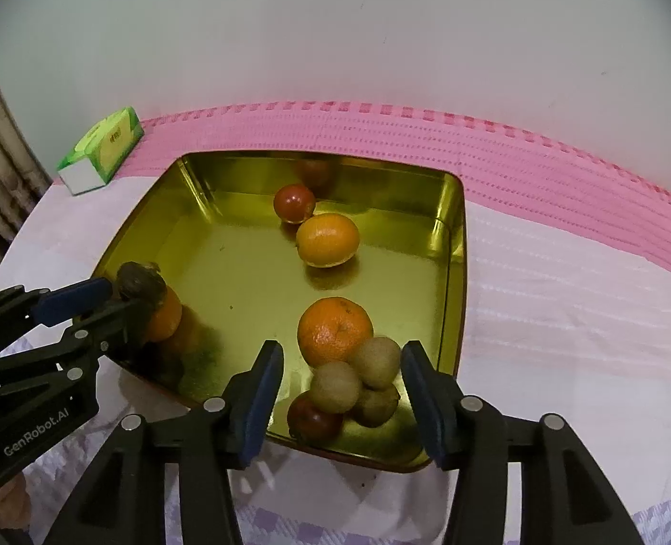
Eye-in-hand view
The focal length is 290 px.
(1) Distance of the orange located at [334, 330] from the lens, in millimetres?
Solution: roughly 142 millimetres
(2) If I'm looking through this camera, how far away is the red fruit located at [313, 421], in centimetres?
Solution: roughly 12.6 centimetres
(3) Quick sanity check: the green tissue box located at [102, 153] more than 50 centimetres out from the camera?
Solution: no
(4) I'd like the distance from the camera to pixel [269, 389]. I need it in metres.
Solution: roughly 0.093 metres
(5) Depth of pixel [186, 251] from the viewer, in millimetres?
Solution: roughly 222 millimetres
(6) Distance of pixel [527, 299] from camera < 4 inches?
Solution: no
